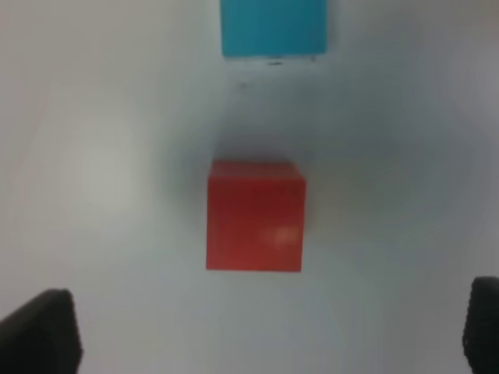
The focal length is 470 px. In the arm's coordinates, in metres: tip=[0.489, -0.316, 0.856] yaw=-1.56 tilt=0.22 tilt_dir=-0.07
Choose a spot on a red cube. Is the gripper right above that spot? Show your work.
Red cube: pixel (256, 215)
Going straight down, the gripper lands at: (254, 230)
Error right in the picture ≈ 0.000 m
Error up in the picture ≈ 0.006 m
Picture right, in the arm's axes = (cos(yaw), sin(yaw)) = (cos(-1.56), sin(-1.56)) = (0.011, -1.000)
Picture up, in the arm's axes = (-sin(yaw), cos(yaw)) = (1.000, 0.011)
Move = error right × picture right + error up × picture up = 0.000 × (0.011, -1.000) + 0.006 × (1.000, 0.011) = (0.006, 0.000) m
Goal = tip + move = (0.489, -0.316) + (0.006, 0.000) = (0.495, -0.316) m
Length of the move = √(0.006² + 0.000²) = 0.006 m
Lined up (within 0.02 m)? 0.006 < 0.02, so yes
